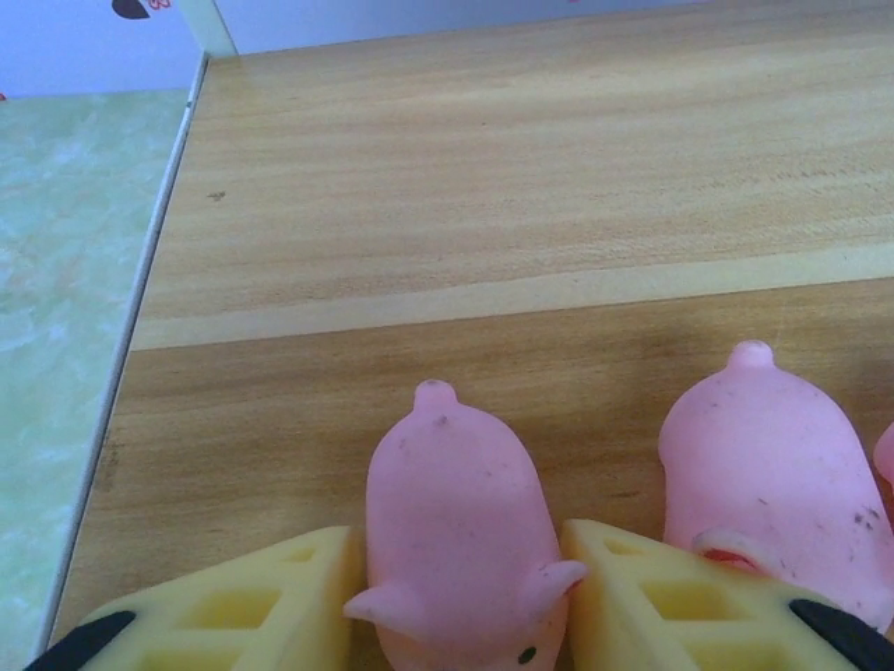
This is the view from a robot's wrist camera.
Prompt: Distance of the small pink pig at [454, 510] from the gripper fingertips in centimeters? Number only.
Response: 1.9

